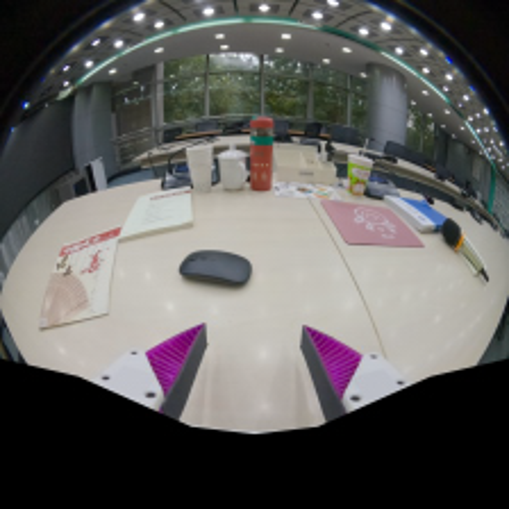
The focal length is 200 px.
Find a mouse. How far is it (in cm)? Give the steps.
Location: (221, 266)
Opposite edges: (183, 261), (251, 272)
Span in the image = sqrt((251 - 183)^2 + (272 - 261)^2) = 69 px
Real span ≈ 10.7 cm
Distance from the camera = focal length * real span / span in the image = 200 * 10.7 / 69 = 31.0 cm
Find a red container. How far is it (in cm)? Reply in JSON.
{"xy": [262, 128], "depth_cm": 46.1}
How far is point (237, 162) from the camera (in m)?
0.511
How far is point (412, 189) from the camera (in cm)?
245.8
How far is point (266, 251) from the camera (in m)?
0.350
